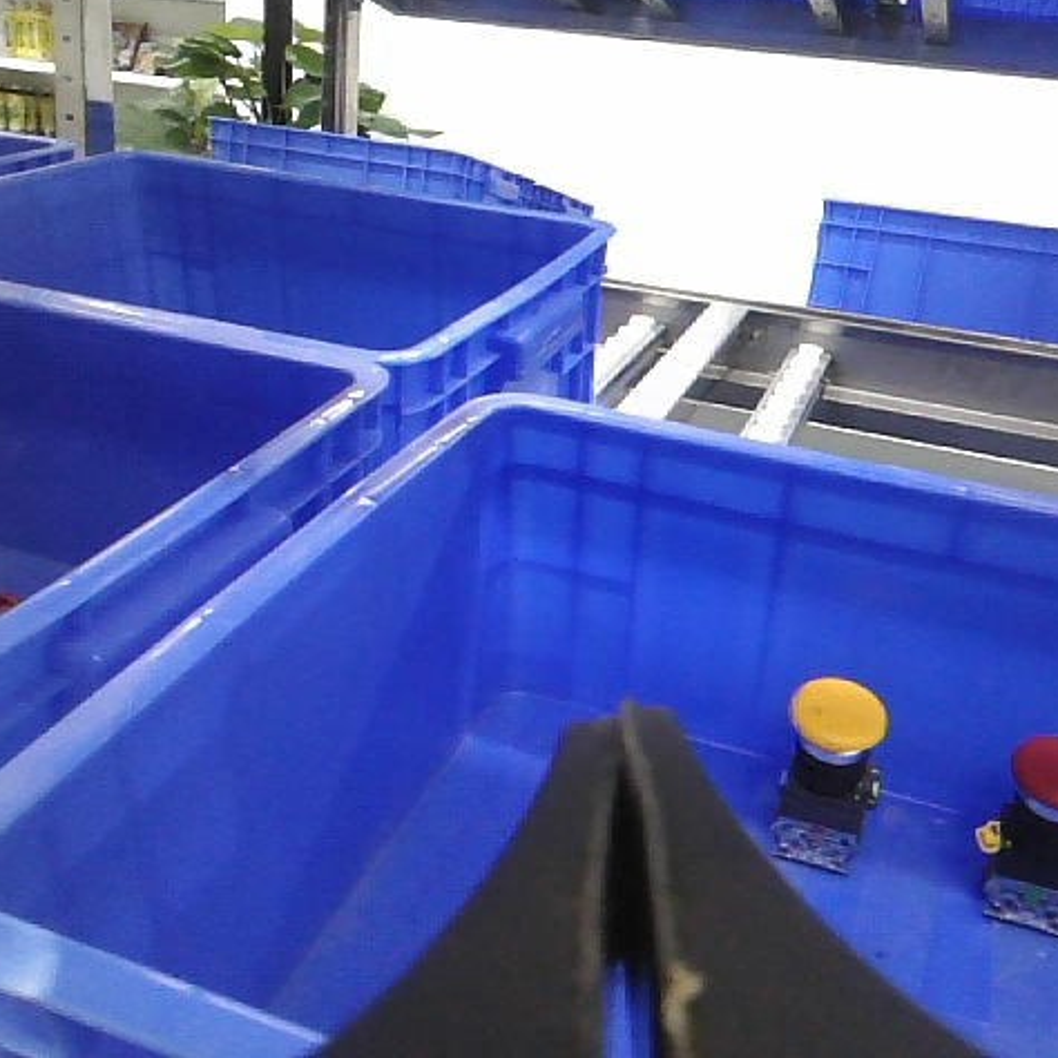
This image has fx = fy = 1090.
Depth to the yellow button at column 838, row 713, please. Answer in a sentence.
The estimated depth of the yellow button at column 838, row 713 from the camera is 42 cm.
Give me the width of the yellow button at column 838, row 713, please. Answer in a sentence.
For the yellow button at column 838, row 713, the width is 4 cm.
